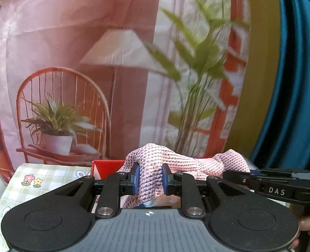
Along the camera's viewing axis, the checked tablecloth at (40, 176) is 37 centimeters out.
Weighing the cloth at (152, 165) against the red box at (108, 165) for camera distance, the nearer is the cloth.
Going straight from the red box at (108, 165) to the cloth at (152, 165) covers 21 centimeters.
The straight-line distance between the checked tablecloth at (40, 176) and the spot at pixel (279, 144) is 106 centimeters.
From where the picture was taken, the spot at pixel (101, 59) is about 43 centimeters away.
